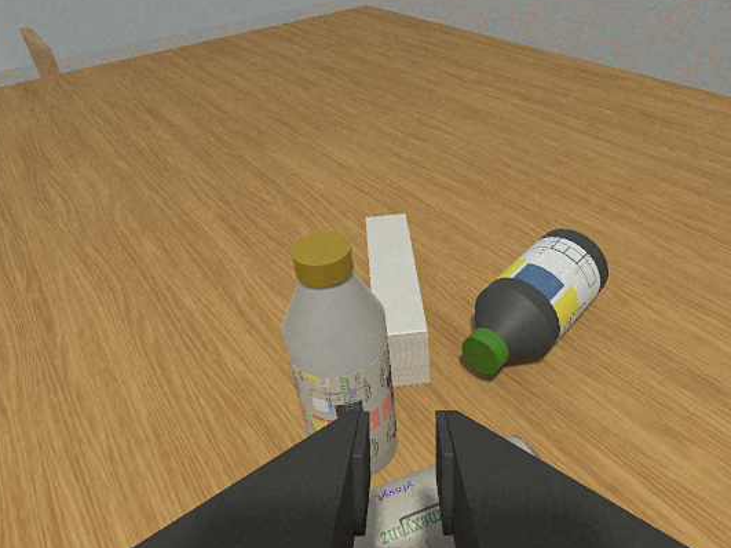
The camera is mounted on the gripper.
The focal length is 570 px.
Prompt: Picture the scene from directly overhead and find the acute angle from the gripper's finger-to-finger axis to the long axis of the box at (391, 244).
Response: 85°

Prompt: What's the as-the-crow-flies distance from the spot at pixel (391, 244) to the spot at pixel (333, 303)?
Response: 187mm

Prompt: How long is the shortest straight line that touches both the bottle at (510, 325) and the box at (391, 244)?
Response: 23mm

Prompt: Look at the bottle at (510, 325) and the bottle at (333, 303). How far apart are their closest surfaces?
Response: 62mm

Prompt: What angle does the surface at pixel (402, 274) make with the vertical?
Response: 90°

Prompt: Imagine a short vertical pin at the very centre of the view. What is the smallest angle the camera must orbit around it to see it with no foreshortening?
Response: 37°

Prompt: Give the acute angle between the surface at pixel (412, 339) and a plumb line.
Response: 1°

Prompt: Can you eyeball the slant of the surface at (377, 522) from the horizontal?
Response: 8°

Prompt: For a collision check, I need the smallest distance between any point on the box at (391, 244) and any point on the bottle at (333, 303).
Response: 19mm

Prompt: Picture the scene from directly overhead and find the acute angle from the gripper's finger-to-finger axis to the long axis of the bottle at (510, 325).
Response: 49°

